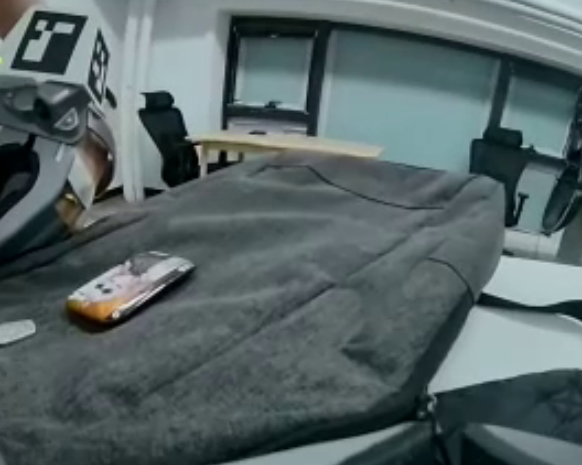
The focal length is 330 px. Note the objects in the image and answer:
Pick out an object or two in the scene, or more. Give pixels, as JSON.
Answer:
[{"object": "black strap", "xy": [569, 404]}]

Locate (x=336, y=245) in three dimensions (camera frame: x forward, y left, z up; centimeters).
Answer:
(20.8, -2.7, -0.8)

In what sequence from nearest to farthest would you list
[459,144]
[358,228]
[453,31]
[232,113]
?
[358,228]
[453,31]
[459,144]
[232,113]

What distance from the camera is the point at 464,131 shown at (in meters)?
2.869

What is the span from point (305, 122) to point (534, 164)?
2.341 m

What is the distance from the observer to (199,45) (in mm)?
3156

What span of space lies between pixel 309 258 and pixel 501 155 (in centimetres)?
298.7

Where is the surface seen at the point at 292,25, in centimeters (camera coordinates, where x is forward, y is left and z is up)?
(307.8, 12.0, 193.5)

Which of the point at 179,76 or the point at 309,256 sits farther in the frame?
the point at 179,76

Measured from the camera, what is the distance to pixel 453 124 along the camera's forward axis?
288.6 centimetres

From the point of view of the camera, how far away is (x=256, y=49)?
11.001ft

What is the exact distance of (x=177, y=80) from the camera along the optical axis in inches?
131.31

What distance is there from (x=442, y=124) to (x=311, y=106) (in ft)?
4.164

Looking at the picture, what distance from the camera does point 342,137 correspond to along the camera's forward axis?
3280 millimetres

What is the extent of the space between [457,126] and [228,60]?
2348 millimetres

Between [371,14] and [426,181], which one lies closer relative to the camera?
[426,181]

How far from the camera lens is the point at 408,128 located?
3036mm

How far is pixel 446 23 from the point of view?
2.330 metres
